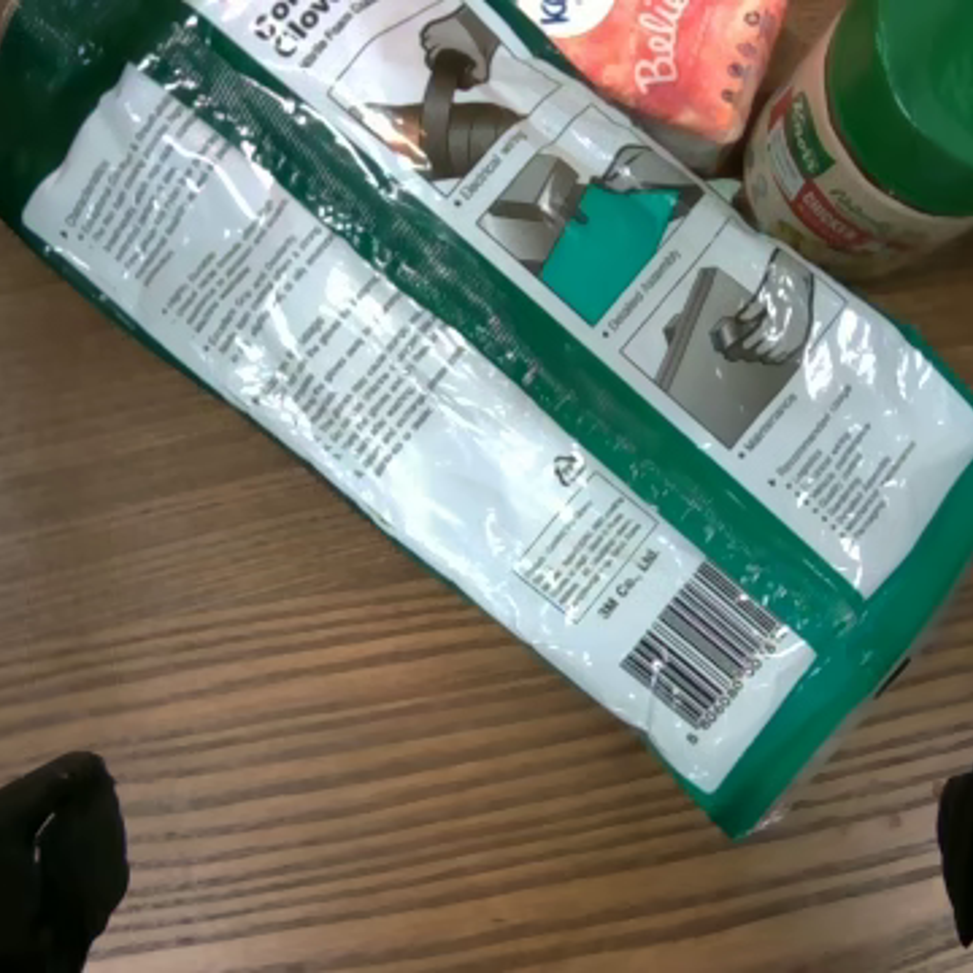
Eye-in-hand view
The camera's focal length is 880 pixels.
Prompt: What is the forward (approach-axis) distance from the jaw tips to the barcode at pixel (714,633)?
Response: Roughly 0.121 metres ahead of the tips.

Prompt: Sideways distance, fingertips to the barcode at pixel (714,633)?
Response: 0.045 metres right, roughly.

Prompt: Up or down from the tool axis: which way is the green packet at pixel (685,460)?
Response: The gripper should go down.

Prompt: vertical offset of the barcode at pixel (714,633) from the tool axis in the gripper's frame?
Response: It's 0.064 metres down in the gripper's frame.

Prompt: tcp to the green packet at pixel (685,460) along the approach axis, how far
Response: 0.134 metres ahead.

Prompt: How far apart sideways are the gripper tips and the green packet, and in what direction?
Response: My estimate is 0.036 metres right.

